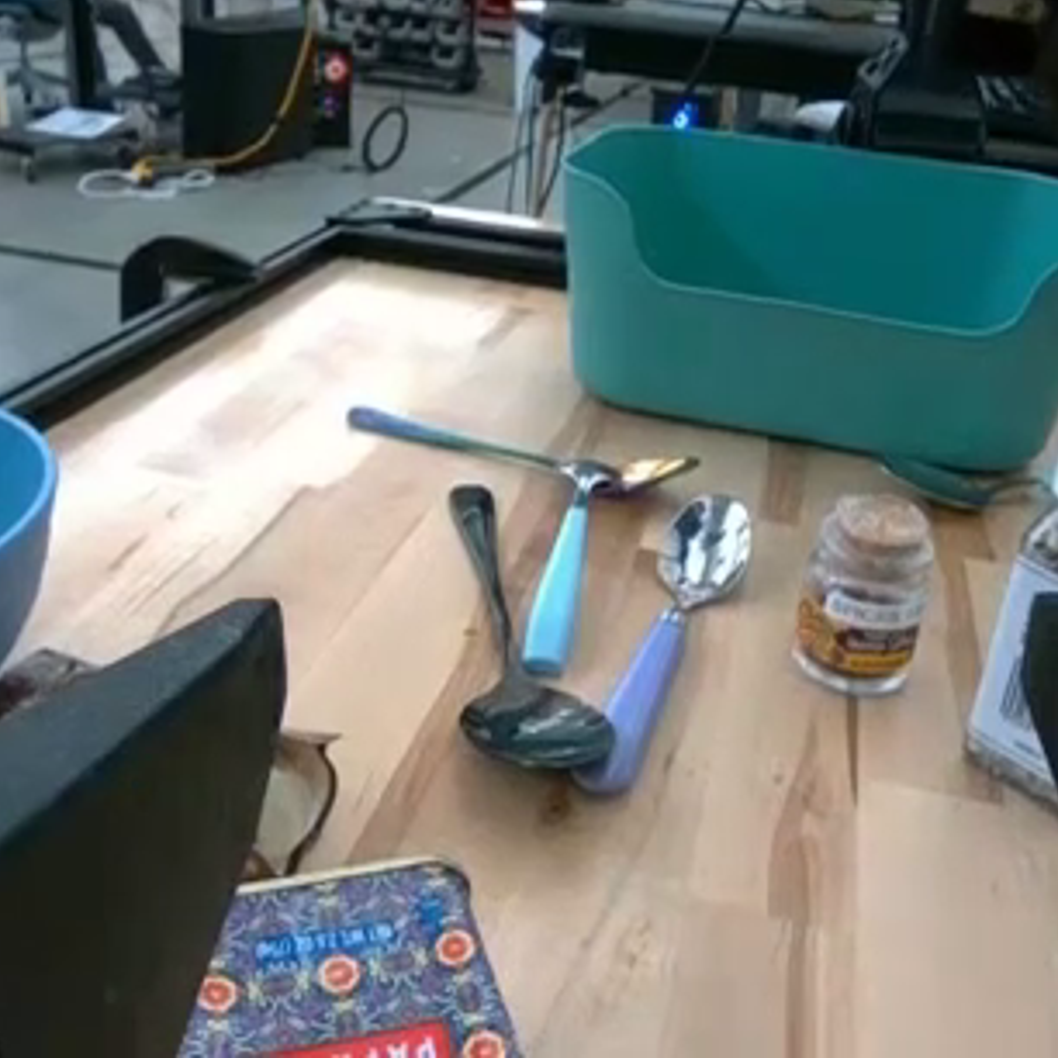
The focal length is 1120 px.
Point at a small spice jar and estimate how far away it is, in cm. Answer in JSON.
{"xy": [866, 592], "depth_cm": 35.7}
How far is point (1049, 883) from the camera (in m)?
0.303
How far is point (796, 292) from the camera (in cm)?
67.1
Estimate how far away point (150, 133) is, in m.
4.500
